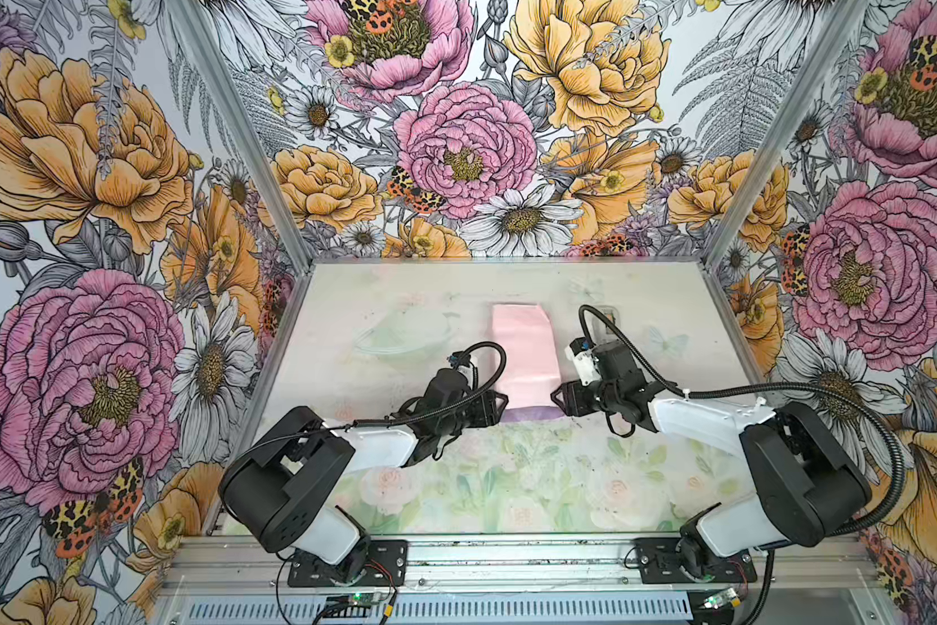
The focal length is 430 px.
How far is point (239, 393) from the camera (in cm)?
96.5
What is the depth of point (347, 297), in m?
1.165
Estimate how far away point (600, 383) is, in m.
0.812
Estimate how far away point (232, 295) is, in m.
0.945
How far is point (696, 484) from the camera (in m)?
0.844
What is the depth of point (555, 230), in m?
1.212
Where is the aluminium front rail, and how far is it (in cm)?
(479, 568), 76.5 cm
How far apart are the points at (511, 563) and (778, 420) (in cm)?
51.6
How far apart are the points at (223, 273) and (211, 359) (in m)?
0.182
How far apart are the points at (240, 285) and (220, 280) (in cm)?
7.5
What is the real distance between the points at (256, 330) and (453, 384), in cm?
60.8
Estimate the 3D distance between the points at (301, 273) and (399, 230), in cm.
33.3
